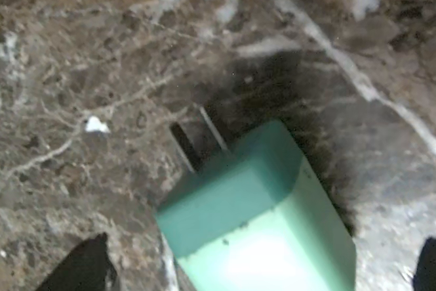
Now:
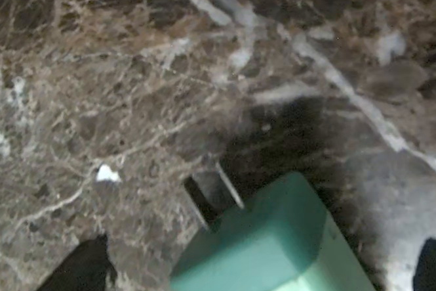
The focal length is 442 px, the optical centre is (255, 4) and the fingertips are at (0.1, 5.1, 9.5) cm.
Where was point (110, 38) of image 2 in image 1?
out of view
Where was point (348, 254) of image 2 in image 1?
[321, 193]
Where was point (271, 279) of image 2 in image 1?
[249, 210]
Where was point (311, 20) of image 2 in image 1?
out of view
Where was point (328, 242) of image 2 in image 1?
[303, 179]
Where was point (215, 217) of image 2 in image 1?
[199, 161]
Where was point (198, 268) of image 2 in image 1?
[181, 202]
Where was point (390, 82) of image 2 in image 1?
[364, 36]
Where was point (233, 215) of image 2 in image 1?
[216, 156]
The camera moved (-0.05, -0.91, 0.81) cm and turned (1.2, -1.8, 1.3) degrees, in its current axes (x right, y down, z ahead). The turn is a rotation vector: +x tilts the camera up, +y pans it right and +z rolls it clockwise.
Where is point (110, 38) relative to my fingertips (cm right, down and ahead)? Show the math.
Same point in image 1: out of view, so can't triangulate
Depth ≈ 14.4 cm
Right of the camera = (x − centre x) × depth ÷ focal length = (110 − 255) × 14.4 ÷ 442 = -4.7 cm
Down from the camera = (y − centre y) × depth ÷ focal length = (38 − 4) × 14.4 ÷ 442 = 1.1 cm
Offset = (right, down, depth) − fingertips = (-4.7, 1.1, 14.4) − (0.1, 5.1, 9.5) = (-4.8, -4.0, 4.9) cm
Between the fingers? no
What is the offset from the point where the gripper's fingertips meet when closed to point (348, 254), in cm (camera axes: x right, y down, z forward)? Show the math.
Same point in image 1: (321, 193)
Lens distortion: small
With the camera's turn undone = (321, 193) rotated by (-1.2, 1.8, -1.3) degrees = (340, 203)
Parallax in y = 203 − 254 = -51 px
Pixels from centre = 203 − 4 = 199 px
Depth = (focal length × move down − pixels from centre × move ahead) ÷ parallax = (442 × (-0.91) − 199 × 0.81) ÷ (-51) = (-402.22 − 161.19) ÷ (-51) = -563.41 ÷ (-51) = 11.0 cm
Right of the camera ≈ 2.3 cm
Down from the camera ≈ 5.8 cm
Offset = (right, down, depth) − fingertips = (2.3, 5.8, 11.0) − (0.1, 5.1, 9.5) = (2.2, 0.7, 1.5) cm
Between the fingers? maybe
